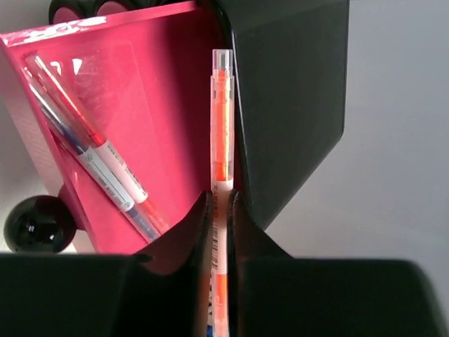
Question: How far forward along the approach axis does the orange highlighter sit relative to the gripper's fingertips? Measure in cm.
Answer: 1.8cm

